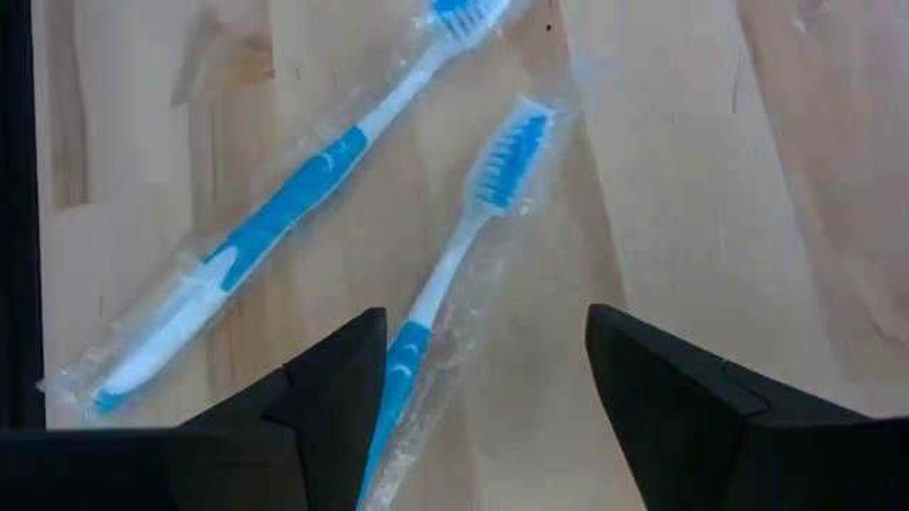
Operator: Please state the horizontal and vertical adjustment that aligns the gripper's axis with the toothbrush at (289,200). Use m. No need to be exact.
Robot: left 0.06 metres; up 0.02 metres
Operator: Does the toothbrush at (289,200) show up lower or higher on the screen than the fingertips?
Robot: higher
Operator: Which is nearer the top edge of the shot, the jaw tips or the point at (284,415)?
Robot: the jaw tips
